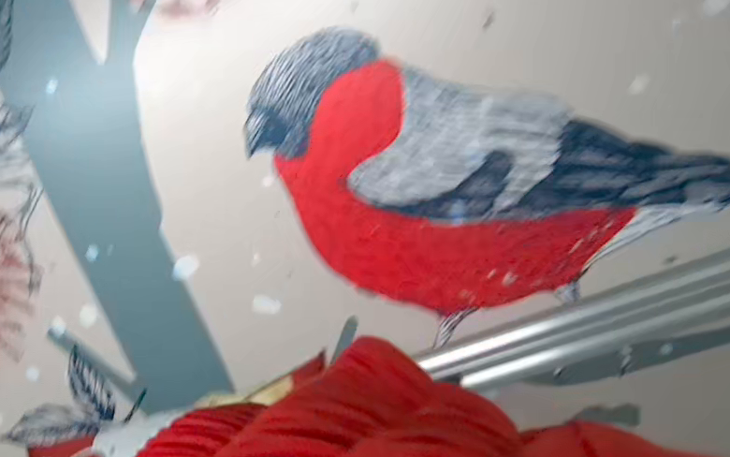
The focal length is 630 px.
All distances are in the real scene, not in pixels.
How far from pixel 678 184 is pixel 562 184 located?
0.077 meters

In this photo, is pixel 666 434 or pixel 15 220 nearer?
pixel 15 220

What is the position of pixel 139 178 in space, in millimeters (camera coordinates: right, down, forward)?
(-191, -40, 517)

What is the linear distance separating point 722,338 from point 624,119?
17.8cm

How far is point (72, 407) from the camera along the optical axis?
546 millimetres

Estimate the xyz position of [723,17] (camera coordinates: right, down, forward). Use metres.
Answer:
(0.226, -0.123, 0.508)

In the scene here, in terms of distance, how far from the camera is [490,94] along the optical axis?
515 millimetres

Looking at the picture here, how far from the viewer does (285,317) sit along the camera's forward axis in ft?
1.774

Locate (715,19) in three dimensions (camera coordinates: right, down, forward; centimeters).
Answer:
(22.1, -12.3, 50.8)

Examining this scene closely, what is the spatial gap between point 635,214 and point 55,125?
18.06 inches

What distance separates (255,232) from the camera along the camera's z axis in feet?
1.734

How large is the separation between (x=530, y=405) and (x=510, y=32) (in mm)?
275

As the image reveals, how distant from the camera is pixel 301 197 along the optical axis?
524 mm

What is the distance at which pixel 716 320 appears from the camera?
1.790 ft

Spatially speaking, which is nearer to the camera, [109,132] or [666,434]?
[109,132]

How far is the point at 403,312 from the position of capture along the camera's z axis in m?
0.542

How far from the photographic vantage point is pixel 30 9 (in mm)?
492

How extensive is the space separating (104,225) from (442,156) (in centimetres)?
28.2

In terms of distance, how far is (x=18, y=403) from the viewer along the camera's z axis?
541 millimetres

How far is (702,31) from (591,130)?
83 millimetres

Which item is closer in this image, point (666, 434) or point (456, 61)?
point (456, 61)
